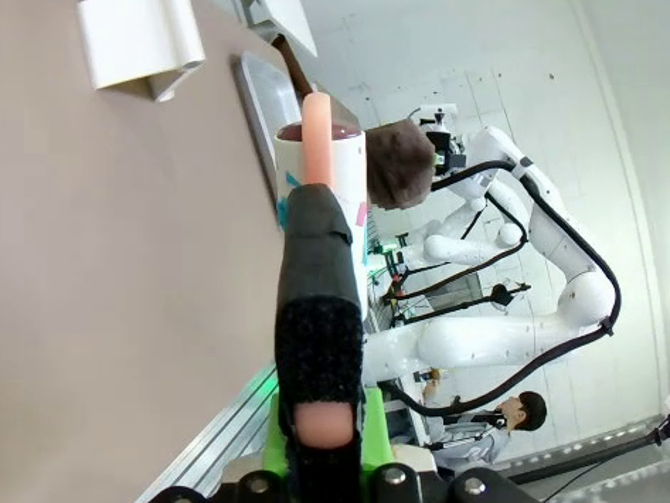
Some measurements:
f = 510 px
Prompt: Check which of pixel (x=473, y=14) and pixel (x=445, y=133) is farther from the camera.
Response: The farther one is pixel (x=473, y=14).

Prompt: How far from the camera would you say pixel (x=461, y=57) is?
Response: Looks like 4.194 meters.

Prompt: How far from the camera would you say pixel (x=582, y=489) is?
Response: Pixel (x=582, y=489) sits about 3.494 meters away.

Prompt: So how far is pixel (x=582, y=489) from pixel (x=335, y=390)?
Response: Somewhere around 4.363 meters.

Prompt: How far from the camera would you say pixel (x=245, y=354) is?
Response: I'd say 0.628 meters.

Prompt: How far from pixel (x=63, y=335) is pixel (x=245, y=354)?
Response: Close to 0.314 meters.

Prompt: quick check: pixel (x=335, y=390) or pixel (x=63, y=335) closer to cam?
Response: Closer: pixel (x=335, y=390)

